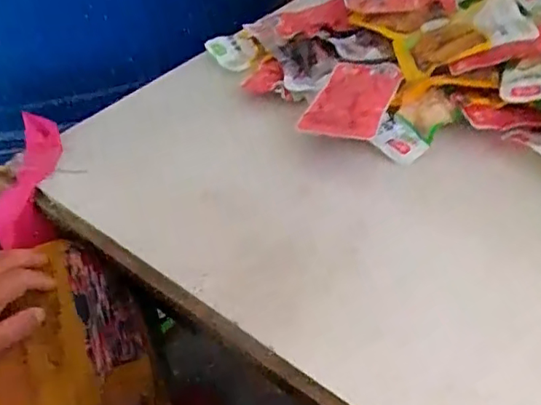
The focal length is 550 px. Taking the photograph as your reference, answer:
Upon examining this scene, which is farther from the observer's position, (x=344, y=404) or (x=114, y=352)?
(x=114, y=352)

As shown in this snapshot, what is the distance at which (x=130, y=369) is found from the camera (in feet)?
1.75

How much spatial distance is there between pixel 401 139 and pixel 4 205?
397mm

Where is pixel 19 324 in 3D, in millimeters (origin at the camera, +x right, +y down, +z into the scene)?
(-199, 97, 433)

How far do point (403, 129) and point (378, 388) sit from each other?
270 millimetres

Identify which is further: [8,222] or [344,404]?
[8,222]

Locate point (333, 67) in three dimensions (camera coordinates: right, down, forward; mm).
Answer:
(73, -155, 628)

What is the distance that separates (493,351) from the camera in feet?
1.23

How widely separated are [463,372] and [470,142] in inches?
9.82

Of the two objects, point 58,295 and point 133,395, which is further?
point 133,395

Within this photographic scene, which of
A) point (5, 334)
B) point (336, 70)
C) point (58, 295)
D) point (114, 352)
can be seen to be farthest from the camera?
point (336, 70)

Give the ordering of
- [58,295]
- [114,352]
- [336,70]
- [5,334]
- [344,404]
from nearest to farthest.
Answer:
[344,404] < [5,334] < [58,295] < [114,352] < [336,70]

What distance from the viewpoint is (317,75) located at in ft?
2.06

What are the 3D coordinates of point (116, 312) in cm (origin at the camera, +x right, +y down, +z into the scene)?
(-14.8, 10.5, 52.5)

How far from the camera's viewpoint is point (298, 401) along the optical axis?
0.81m

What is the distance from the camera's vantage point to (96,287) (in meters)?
0.50

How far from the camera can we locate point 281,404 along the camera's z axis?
0.81 metres

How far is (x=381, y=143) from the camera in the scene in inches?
20.82

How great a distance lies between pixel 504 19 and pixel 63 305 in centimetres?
51.6

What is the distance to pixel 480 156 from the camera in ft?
1.70

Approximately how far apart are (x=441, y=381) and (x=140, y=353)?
0.30 m

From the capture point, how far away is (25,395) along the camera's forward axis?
0.41 metres

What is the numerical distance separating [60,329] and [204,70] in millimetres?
378
